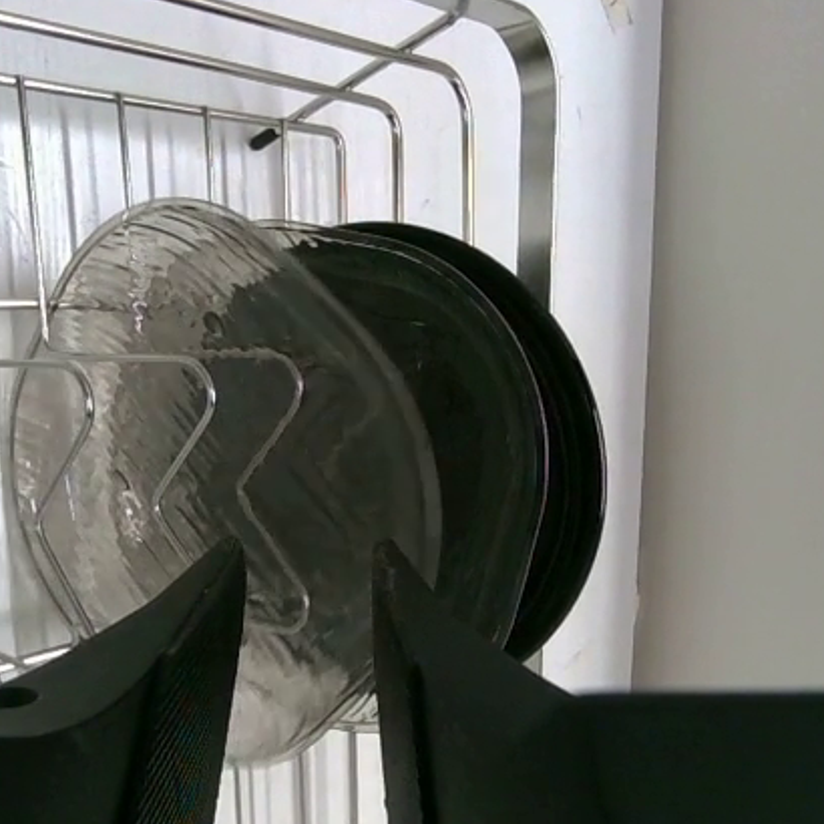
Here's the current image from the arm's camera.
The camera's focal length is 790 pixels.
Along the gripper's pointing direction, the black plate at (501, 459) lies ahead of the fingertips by 4.7 centimetres.
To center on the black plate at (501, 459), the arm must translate right.
